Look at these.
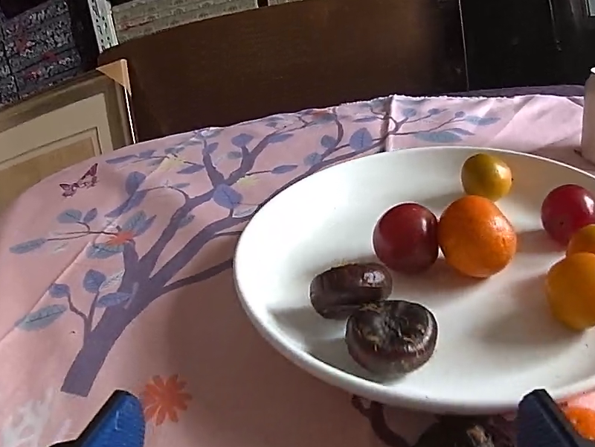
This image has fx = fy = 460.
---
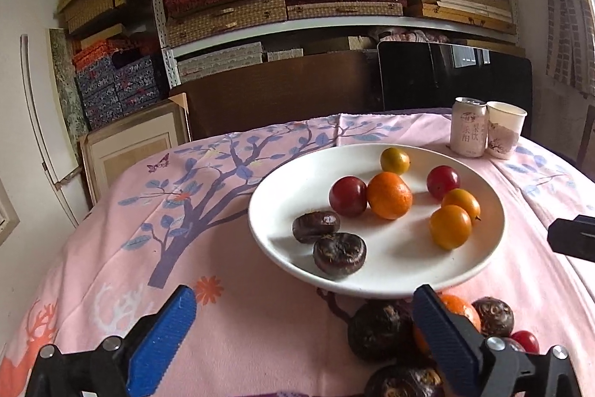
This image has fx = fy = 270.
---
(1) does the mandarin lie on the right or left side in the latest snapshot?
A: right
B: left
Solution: A
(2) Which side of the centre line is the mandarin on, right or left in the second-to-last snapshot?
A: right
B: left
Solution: A
